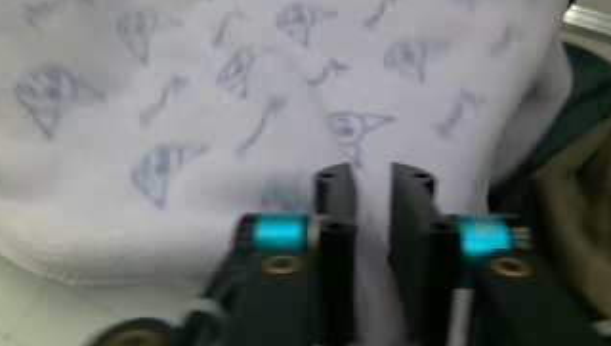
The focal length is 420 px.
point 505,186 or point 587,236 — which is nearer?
point 587,236

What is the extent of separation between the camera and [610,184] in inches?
8.34

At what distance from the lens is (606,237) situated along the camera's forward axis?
19.5 cm

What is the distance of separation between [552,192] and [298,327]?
227 millimetres

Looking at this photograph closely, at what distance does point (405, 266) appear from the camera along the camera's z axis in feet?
0.291

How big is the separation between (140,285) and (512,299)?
0.106 meters

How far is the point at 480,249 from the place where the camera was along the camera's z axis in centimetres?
7.6

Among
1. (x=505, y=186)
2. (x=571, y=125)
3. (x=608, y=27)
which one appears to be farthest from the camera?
(x=608, y=27)

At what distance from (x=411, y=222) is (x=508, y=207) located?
0.635 ft

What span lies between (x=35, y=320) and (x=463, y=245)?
135 millimetres

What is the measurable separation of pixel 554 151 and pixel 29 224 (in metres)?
0.290

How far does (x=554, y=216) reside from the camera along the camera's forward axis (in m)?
0.218

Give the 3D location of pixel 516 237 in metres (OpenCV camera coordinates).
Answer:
(0.041, 0.013, 0.077)

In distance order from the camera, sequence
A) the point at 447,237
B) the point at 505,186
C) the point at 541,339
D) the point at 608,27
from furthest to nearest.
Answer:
the point at 608,27
the point at 505,186
the point at 447,237
the point at 541,339

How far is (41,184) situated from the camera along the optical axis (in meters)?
0.141

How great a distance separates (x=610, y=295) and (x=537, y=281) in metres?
0.156

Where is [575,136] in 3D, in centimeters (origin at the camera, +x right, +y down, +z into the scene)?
(19.1, -2.6, 28.0)

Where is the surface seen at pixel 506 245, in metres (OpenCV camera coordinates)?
(0.038, 0.014, 0.076)

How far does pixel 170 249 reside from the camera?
11.8cm

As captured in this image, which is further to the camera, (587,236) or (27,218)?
(587,236)

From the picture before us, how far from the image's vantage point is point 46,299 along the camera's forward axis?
13.9 cm

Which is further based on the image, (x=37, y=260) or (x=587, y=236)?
(x=587, y=236)

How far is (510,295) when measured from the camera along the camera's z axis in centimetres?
6.1
